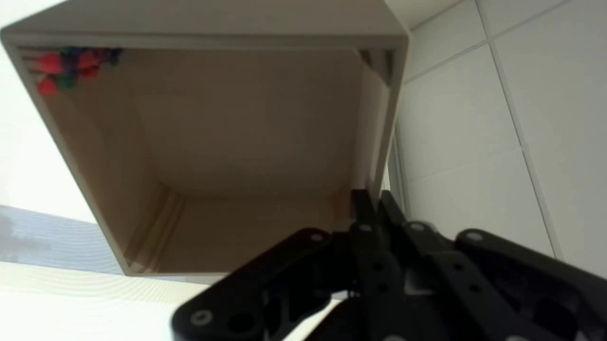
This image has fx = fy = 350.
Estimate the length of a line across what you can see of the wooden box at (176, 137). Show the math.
Real span ~ 13.2 cm
Edges: (53, 137), (391, 137)
Apparent span = 391 - 53 = 338 px
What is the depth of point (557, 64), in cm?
139.5
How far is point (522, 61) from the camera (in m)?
1.482
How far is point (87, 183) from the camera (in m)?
0.152
